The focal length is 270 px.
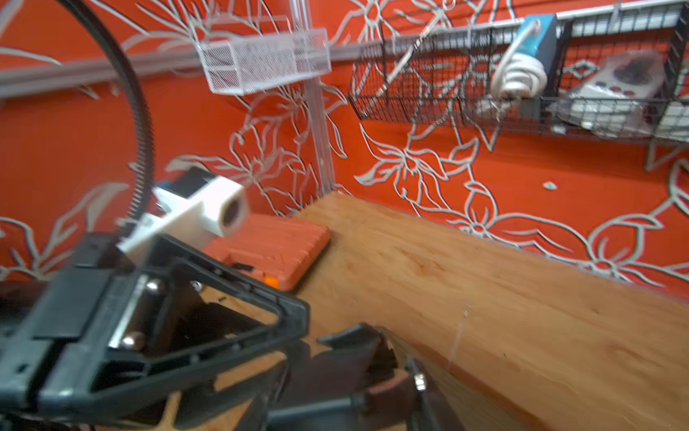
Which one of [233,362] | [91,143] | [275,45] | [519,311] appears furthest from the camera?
[275,45]

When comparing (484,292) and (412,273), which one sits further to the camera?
(412,273)

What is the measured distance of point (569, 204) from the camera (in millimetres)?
514

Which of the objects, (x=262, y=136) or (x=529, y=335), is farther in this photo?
(x=262, y=136)

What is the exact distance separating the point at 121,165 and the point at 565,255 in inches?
35.67

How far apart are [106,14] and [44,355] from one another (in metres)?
0.594

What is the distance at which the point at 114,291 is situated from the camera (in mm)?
134

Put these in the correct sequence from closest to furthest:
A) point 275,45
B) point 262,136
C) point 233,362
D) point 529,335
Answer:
point 233,362
point 529,335
point 275,45
point 262,136

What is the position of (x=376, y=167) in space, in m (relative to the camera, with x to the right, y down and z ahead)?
(0.095, -0.131, 0.805)

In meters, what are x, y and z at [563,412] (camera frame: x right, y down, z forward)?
(0.276, 0.231, 0.334)

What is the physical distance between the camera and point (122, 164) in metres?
0.541

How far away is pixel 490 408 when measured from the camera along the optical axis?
13.71 inches

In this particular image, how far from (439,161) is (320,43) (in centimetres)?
39.4

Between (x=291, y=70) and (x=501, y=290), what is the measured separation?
623 mm

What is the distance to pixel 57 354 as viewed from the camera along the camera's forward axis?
11.8cm

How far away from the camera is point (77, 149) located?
0.488 m

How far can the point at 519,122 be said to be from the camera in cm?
40.0

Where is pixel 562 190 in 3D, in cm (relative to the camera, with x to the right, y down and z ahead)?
(41.6, -4.4, 51.4)

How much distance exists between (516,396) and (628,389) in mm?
141

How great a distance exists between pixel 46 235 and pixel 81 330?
540mm

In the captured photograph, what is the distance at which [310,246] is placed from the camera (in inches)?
23.72

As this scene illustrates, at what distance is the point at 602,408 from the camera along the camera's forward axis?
33.1 cm

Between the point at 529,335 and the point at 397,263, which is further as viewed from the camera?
the point at 397,263
